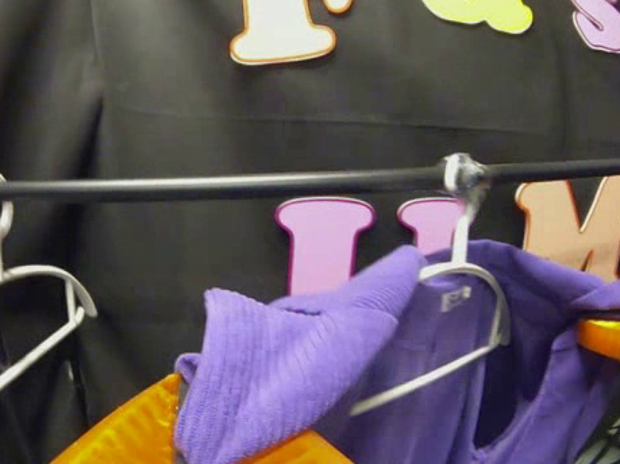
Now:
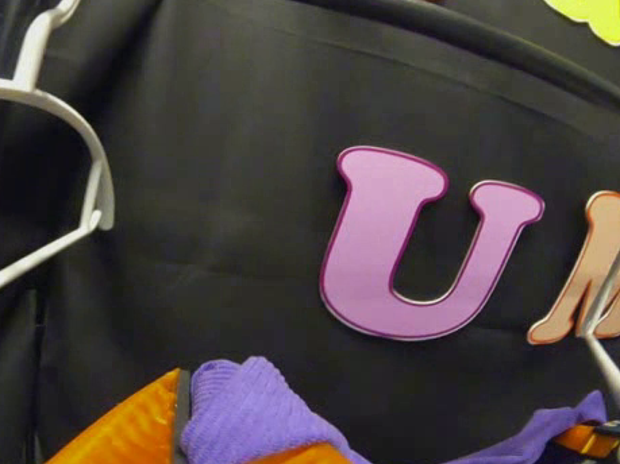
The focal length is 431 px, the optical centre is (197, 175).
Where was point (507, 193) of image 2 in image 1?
[433, 206]
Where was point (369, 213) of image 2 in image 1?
[313, 251]
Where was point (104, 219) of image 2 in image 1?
[88, 310]
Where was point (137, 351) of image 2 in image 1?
hidden
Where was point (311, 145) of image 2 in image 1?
[252, 206]
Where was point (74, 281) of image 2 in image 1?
[94, 349]
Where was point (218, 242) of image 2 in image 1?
[196, 298]
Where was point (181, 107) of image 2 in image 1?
[138, 201]
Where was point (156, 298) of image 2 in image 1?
[161, 350]
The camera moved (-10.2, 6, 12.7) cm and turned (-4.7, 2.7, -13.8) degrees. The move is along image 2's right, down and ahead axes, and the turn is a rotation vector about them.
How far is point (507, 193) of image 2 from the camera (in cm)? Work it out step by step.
In image 1: (433, 206)
Lens distortion: too large to triangulate
Depth: about 46.8 cm
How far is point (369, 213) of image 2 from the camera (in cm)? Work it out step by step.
In image 1: (313, 251)
Lens distortion: too large to triangulate
Depth: about 51.5 cm
